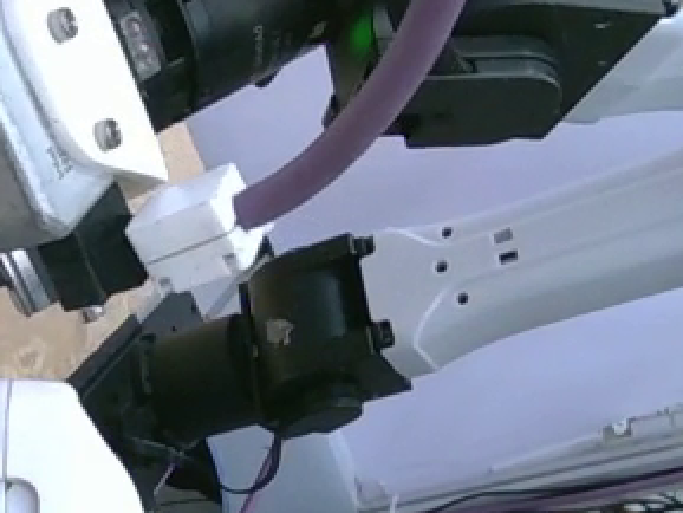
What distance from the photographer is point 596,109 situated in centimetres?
33.3

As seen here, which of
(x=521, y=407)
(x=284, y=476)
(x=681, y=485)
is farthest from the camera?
(x=521, y=407)

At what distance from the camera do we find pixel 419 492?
0.885 m

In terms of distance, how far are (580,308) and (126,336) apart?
235 mm

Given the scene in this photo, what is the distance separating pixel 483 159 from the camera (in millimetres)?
805

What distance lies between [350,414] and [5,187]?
38.1 cm

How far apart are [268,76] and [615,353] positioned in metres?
0.610

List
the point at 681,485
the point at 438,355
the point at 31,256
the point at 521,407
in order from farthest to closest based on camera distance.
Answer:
the point at 521,407 → the point at 681,485 → the point at 438,355 → the point at 31,256

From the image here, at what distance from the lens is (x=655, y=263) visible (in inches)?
18.76

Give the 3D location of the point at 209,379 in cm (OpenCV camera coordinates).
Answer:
(-7.1, 6.5, 53.7)

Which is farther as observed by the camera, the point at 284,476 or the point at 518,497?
the point at 518,497

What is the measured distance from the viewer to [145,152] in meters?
0.185

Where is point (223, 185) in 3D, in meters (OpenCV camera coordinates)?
(-0.021, -0.012, 0.176)

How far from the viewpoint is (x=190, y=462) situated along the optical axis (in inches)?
23.02

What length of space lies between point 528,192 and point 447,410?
19.7cm

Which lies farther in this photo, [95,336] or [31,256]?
[95,336]

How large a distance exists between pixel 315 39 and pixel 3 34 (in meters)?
0.146

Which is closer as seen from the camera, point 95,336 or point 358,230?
point 95,336

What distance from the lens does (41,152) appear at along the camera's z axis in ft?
0.529

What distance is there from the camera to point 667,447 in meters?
0.823

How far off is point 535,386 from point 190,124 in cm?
35.2

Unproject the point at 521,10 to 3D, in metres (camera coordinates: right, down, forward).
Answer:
(0.043, -0.061, 0.280)

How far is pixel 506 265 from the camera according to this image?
19.29 inches
